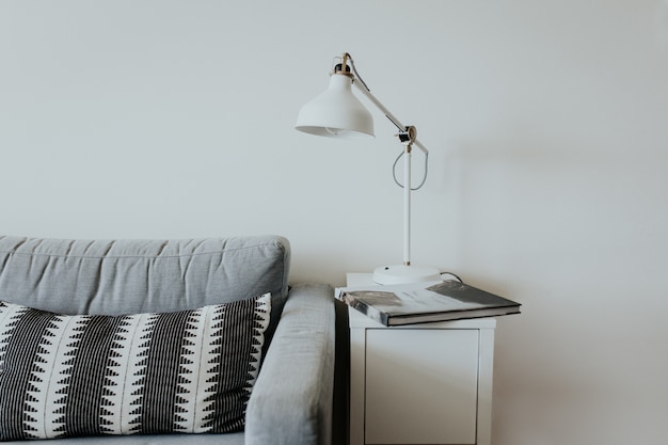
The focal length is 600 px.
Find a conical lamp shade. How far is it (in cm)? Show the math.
Pixel: (336, 112)
Edge pixels: (299, 111), (370, 114)
Apparent span = sqrt((370 - 299)**2 + (114 - 111)**2) = 71 px
Real span ~ 12.3 cm
Distance = focal length * real span / apparent span = 600 * 12.3 / 71 = 103.9 cm
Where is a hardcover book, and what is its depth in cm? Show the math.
Pixel: (426, 302)
Edge pixels: (336, 296), (520, 304)
Apparent span = sqrt((520 - 336)**2 + (304 - 296)**2) = 184 px
Real span ~ 32.6 cm
Distance = focal length * real span / apparent span = 600 * 32.6 / 184 = 106.3 cm
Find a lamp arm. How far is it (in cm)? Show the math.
Pixel: (386, 112)
Edge pixels: (353, 65), (428, 153)
Apparent span = sqrt((428 - 353)**2 + (153 - 65)**2) = 116 px
Real span ~ 20.8 cm
Distance = focal length * real span / apparent span = 600 * 20.8 / 116 = 107.6 cm
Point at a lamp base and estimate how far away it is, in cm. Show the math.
Pixel: (406, 274)
Edge pixels: (374, 274), (440, 273)
Apparent span = sqrt((440 - 374)**2 + (274 - 273)**2) = 66 px
Real span ~ 13.3 cm
Distance = focal length * real span / apparent span = 600 * 13.3 / 66 = 120.9 cm
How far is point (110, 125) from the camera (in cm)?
136.7
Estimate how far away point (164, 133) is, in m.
1.37
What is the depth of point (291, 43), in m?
1.35
